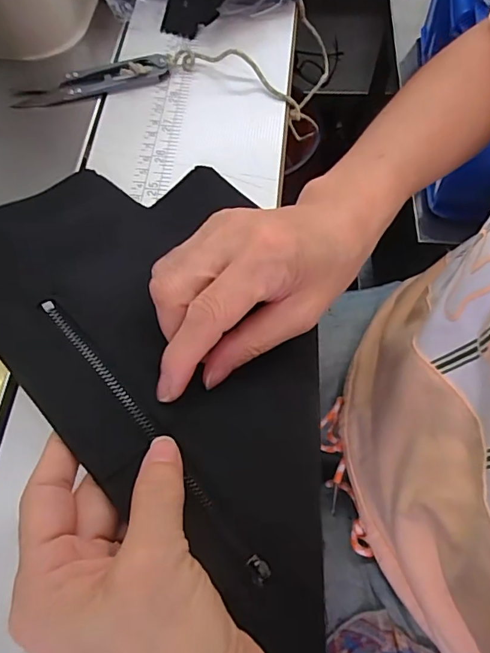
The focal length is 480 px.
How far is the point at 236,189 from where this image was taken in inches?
11.26

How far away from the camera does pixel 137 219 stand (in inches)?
10.87

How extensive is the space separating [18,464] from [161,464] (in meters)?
0.08

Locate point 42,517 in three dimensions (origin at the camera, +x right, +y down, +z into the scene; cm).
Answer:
(-7.2, 6.8, 17.4)

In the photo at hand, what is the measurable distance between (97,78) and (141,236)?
0.422 feet

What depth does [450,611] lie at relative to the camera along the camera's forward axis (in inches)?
10.71

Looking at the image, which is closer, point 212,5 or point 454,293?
point 454,293

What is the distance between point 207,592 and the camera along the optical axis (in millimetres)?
154

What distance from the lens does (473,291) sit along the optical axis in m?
0.22

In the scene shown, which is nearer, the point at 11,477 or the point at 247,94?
the point at 11,477

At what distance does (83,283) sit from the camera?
0.24 metres

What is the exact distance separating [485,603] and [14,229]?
28.8 centimetres

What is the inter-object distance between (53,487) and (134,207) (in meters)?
0.16

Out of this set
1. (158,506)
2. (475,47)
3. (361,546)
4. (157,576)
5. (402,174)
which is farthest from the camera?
(361,546)

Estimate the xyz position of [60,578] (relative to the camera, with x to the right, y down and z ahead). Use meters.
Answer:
(-0.059, 0.081, 0.157)

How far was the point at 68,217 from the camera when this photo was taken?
259 mm

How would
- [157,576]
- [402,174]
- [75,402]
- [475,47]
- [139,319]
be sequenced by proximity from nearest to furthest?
[157,576] < [75,402] < [139,319] < [402,174] < [475,47]

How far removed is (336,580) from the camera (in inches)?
15.16

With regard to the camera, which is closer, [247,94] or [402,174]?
[402,174]

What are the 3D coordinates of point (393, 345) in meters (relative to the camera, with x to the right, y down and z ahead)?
(0.097, 0.012, 0.314)

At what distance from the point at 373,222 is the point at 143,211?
13.1 centimetres

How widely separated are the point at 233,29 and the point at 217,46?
0.02m

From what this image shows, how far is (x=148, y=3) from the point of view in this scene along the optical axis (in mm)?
342
